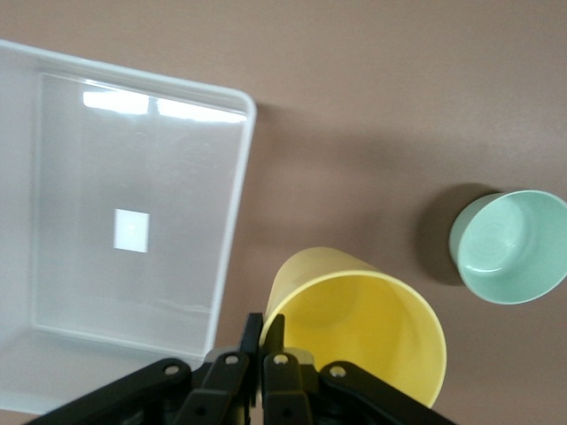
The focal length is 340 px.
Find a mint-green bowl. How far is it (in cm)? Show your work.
Pixel: (508, 236)
Endpoints: (508, 193), (508, 304)
Span in the image = 304 − 193 = 111 px
True span ≈ 11.8 cm
Depth = focal length × true span ÷ span in the image = 340 × 11.8 ÷ 111 = 36.1 cm
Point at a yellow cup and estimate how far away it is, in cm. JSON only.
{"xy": [349, 312], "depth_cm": 21.7}
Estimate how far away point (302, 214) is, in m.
0.38
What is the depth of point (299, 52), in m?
0.34
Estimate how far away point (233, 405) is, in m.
0.09
